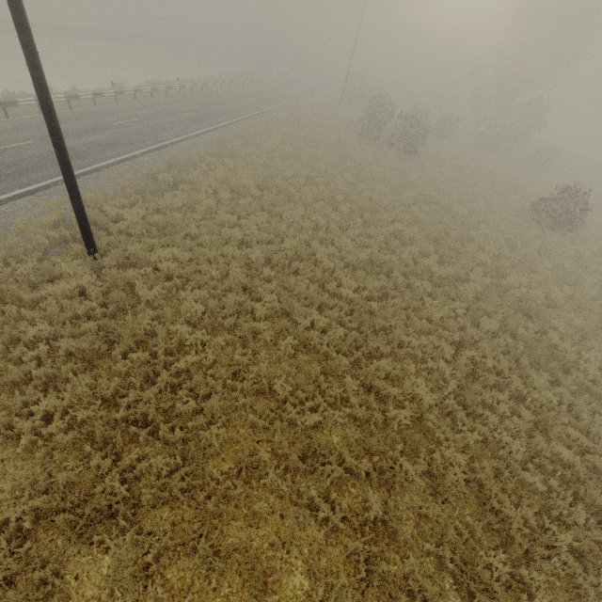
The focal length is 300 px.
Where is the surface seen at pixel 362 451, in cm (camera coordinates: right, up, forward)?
(138, -335, 673)

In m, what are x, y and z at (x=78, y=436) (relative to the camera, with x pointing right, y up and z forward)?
(-4.08, -2.49, 5.52)

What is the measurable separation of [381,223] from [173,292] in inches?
416

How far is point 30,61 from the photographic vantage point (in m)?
6.23

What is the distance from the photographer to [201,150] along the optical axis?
17438mm

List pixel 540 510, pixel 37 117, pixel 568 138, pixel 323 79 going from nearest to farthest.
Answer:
pixel 540 510, pixel 37 117, pixel 323 79, pixel 568 138

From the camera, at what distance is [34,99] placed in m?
17.1

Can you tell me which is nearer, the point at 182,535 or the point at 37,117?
the point at 182,535

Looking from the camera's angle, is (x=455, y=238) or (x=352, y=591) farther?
(x=455, y=238)

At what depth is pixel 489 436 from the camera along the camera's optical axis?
7.31 meters

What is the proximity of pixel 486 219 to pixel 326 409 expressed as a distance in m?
16.5

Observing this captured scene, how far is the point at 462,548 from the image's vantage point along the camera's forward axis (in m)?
5.69

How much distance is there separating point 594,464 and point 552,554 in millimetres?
2992

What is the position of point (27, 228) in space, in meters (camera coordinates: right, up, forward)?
(-8.92, 2.38, 9.83)

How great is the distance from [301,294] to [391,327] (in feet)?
10.1

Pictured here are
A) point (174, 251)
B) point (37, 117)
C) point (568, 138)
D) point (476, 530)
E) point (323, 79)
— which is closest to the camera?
point (476, 530)

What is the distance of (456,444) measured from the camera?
7.00m

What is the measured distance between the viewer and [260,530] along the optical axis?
534cm

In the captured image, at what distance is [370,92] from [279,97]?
1474 centimetres

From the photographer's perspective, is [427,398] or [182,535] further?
[427,398]

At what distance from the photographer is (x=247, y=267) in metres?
10.7

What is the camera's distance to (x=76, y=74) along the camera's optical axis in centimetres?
2981
